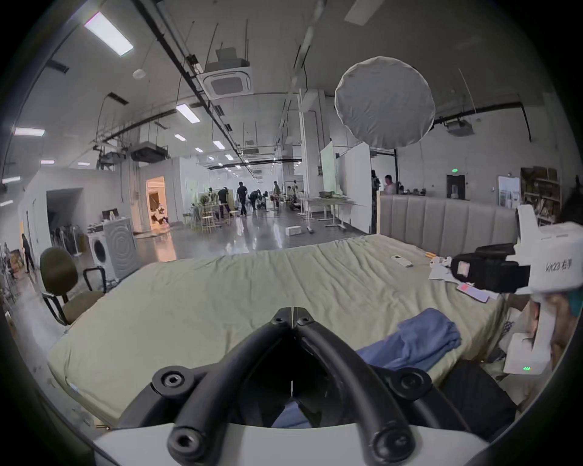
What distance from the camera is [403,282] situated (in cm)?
64.0

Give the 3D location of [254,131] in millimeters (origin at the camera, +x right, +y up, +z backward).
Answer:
(-1854, 5049, -7461)

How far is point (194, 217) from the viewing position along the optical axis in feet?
19.139

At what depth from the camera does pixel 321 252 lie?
3.654ft

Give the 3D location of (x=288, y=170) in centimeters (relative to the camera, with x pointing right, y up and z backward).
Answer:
(-15.3, 295.0, -770.0)

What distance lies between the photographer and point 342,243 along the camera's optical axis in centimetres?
124.2

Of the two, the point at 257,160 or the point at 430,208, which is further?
the point at 257,160

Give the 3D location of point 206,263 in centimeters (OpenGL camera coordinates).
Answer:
(-56.3, -19.4, -104.1)

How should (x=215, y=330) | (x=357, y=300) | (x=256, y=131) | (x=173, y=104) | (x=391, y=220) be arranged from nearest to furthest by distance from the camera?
1. (x=215, y=330)
2. (x=357, y=300)
3. (x=391, y=220)
4. (x=173, y=104)
5. (x=256, y=131)

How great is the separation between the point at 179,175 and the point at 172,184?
0.485m

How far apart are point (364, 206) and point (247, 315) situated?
3.158 meters

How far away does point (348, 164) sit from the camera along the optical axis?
361.4 centimetres

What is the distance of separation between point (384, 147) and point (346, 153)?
102.86 inches

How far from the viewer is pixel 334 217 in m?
4.546

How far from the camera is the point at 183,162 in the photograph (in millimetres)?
6099

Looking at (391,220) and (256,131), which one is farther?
(256,131)

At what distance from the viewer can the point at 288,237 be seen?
11.729 ft

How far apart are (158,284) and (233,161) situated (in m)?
7.848

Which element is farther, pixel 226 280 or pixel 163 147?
pixel 163 147

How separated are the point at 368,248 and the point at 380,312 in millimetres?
664

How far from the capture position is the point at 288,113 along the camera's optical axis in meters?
6.342

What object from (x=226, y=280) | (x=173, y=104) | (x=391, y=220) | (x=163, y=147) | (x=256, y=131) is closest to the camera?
(x=226, y=280)

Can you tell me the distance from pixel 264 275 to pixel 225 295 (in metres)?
0.239
